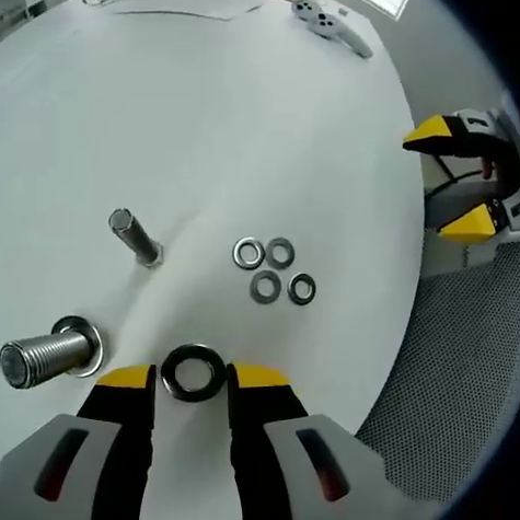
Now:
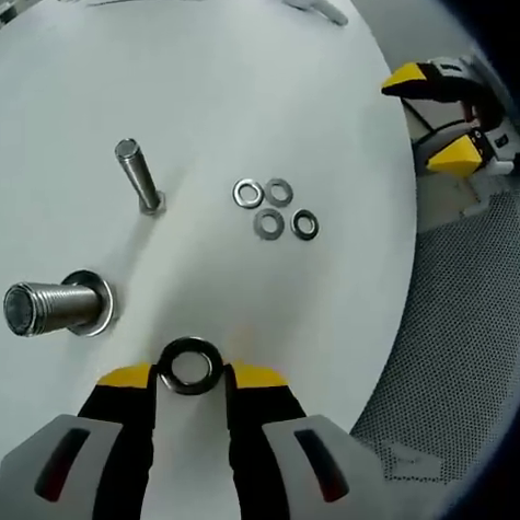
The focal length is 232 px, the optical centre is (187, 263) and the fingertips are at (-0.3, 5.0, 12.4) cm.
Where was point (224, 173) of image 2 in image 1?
[226, 228]
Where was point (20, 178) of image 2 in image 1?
[22, 202]
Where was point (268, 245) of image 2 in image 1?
[263, 307]
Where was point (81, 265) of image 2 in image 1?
[73, 309]
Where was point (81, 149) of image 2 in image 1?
[84, 184]
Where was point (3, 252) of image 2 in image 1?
[1, 276]
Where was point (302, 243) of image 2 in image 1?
[297, 307]
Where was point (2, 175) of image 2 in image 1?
[5, 194]
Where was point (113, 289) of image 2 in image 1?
[104, 336]
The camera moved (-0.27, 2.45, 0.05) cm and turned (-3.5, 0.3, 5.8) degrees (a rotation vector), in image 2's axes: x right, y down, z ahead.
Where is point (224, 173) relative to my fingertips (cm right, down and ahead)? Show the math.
Match in image 1: (226, 228)
Lens distortion: too large to triangulate
Estimated depth ~ 13.6 cm
Right of the camera ~ 2.3 cm
Down from the camera ~ -5.6 cm
Offset = (right, down, depth) - fingertips = (2.3, -5.6, 13.6) - (-0.3, 5.0, 12.4) = (2.6, -10.6, 1.2) cm
Would the fingertips close on that exact spot? no
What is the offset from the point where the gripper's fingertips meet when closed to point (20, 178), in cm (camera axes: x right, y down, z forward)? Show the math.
Match in image 1: (22, 202)
Lens distortion: too large to triangulate
Estimated depth ~ 14.1 cm
Right of the camera ~ -13.4 cm
Down from the camera ~ -6.8 cm
Offset = (right, down, depth) - fingertips = (-13.4, -6.8, 14.1) - (-0.3, 5.0, 12.4) = (-13.1, -11.8, 1.7) cm
Would the fingertips close on that exact spot? no
